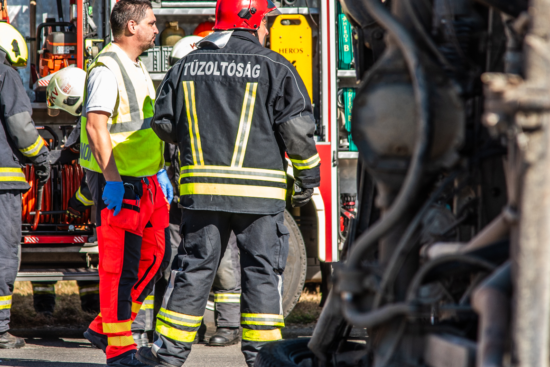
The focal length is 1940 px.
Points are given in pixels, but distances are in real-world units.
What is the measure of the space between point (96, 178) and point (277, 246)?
75.0 inches

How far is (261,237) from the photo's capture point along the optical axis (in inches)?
377

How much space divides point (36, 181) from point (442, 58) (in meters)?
10.1

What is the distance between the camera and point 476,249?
357 cm

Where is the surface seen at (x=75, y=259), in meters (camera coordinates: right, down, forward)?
(-1.39, 0.53, 13.49)

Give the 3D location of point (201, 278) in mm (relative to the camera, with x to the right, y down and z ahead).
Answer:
(-349, 454, 9291)

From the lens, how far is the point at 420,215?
3.97 meters

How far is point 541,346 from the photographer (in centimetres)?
317

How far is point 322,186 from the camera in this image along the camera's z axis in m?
13.4

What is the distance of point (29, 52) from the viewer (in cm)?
1579

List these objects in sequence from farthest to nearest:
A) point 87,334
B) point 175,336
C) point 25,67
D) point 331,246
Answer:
1. point 25,67
2. point 331,246
3. point 87,334
4. point 175,336

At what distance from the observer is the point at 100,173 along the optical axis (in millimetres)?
11191

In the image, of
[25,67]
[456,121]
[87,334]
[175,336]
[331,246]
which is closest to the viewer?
[456,121]

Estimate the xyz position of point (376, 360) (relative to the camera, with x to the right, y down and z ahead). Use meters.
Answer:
(0.21, 0.37, 4.08)

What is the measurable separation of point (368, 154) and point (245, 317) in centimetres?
568

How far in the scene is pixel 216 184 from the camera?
944cm

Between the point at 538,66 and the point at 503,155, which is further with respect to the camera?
the point at 503,155

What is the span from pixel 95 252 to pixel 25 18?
3.35m

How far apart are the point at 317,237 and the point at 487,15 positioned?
9.29m

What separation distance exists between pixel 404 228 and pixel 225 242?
562 centimetres

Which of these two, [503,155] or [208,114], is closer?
[503,155]

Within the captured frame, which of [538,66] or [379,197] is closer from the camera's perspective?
[538,66]

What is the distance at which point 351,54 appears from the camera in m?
13.9
